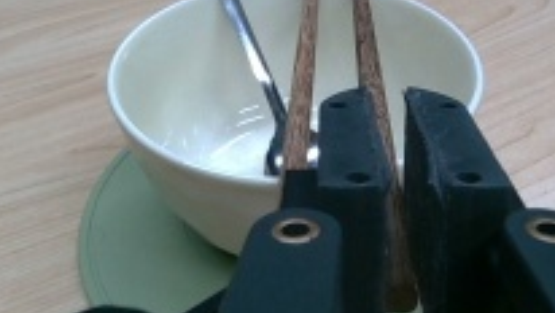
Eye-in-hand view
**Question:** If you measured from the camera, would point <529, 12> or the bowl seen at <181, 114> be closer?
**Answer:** Going with the bowl seen at <181, 114>.

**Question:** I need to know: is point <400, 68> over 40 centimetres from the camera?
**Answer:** no

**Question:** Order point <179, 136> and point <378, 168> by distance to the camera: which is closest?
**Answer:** The closer one is point <378, 168>.

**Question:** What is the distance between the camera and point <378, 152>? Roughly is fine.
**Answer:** About 9 centimetres.

